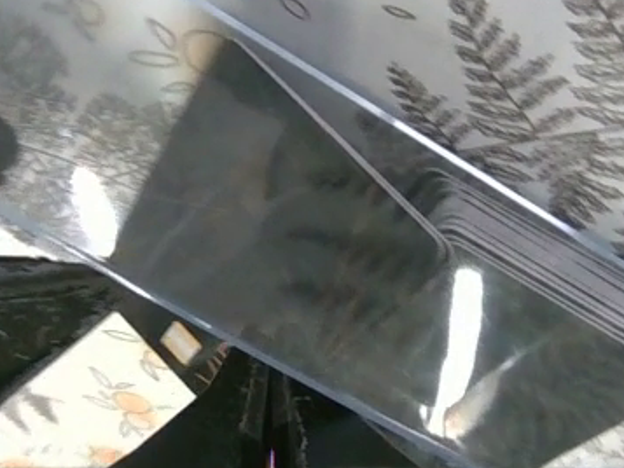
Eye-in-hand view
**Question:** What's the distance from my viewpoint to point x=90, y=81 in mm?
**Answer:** 153mm

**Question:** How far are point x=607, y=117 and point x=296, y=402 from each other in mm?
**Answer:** 74mm

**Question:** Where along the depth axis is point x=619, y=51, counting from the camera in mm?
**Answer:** 123mm

